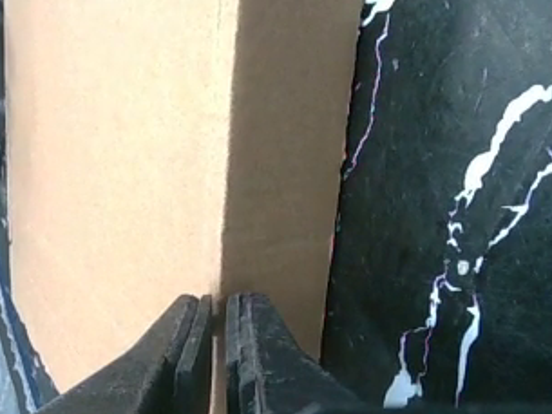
Q: Camera-to-point x=518, y=179 range?
(A) 6.4 centimeters
(B) 3.4 centimeters
(C) 12.0 centimeters
A: (C)
Q: Checking: how far is point x=104, y=42 from point x=507, y=89?
(A) 5.5 centimeters
(B) 2.6 centimeters
(C) 1.2 centimeters
(D) 11.5 centimeters
A: (D)
Q: How far apart, point to point, are point x=478, y=44 and point x=518, y=179?
A: 2.5 centimeters
Q: Would point x=127, y=176 be more than 30 centimeters from the camera in this shot?
(A) No
(B) Yes
A: (A)
Q: in the picture how much farther away point x=76, y=4 is than point x=478, y=44
(A) 4.9 centimeters
(B) 2.7 centimeters
(C) 8.9 centimeters
(D) 16.3 centimeters
A: (C)
